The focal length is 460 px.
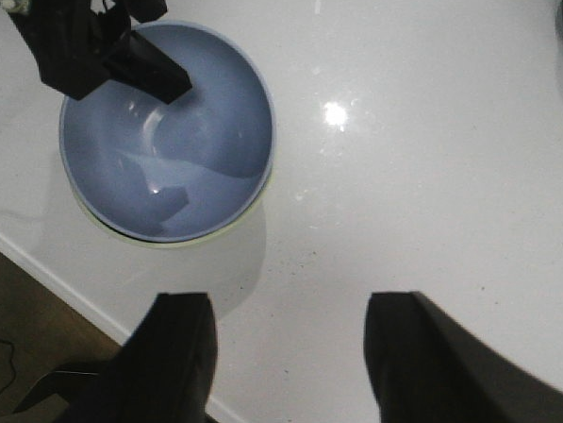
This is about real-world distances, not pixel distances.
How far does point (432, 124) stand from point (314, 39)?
126 millimetres

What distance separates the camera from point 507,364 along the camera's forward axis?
80 millimetres

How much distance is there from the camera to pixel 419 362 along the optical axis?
0.087 metres

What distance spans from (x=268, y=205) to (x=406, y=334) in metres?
0.262

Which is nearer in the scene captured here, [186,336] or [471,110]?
[186,336]

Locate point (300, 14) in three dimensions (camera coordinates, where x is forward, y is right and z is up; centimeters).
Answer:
(41.4, 1.7, 17.6)

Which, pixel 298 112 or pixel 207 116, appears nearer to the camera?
pixel 207 116

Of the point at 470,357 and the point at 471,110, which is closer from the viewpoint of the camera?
the point at 470,357

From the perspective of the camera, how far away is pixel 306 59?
15.65 inches

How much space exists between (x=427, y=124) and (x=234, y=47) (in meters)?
0.175

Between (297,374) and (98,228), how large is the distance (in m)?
0.178

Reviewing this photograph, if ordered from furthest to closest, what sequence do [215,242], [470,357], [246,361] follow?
[215,242] > [246,361] > [470,357]

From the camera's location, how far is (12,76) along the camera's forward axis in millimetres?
390

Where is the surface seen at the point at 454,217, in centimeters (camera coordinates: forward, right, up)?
(34.8, 12.8, -0.4)

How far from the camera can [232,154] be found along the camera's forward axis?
0.335 metres

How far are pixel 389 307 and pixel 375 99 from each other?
12.15 inches

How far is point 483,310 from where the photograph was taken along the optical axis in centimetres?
32.4

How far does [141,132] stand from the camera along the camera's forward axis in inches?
13.50

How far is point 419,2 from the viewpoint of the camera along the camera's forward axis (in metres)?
0.419

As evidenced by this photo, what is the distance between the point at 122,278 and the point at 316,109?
7.85 inches

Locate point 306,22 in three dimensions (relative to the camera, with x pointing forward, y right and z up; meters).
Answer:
(0.411, 0.023, 0.168)

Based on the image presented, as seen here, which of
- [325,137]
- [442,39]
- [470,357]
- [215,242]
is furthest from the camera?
[442,39]

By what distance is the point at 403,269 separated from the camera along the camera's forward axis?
33.4 cm
